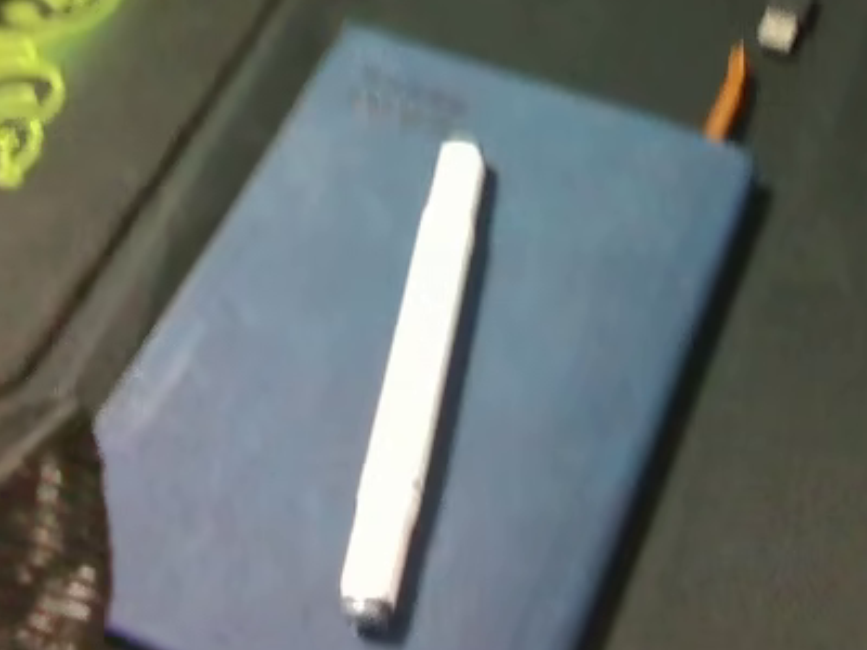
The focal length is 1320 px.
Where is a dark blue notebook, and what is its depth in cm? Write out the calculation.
Location: (235, 427)
Endpoints: (176, 298), (640, 474)
Size in pixels = sqrt((640 - 176)**2 + (474 - 298)**2) = 496 px
Physical size ~ 15.8 cm
Distance from the camera = focal length * physical size / size in pixels = 1320 * 15.8 / 496 = 42.0 cm
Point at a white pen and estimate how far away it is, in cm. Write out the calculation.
Location: (432, 302)
Endpoints: (383, 379), (443, 392)
Size in pixels = sqrt((443 - 383)**2 + (392 - 379)**2) = 61 px
Physical size ~ 1.8 cm
Distance from the camera = focal length * physical size / size in pixels = 1320 * 1.8 / 61 = 39.0 cm
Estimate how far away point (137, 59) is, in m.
0.501
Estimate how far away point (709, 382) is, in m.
0.416
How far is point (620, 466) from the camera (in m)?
0.382
